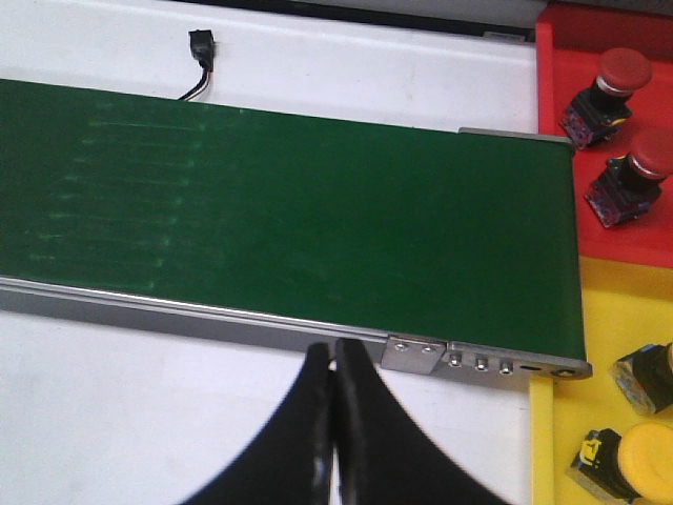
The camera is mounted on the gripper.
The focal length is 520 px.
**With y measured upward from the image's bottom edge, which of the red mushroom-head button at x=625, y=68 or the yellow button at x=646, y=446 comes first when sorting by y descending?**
the red mushroom-head button

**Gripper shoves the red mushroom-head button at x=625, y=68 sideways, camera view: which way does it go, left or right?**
right

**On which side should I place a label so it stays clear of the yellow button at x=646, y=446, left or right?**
left

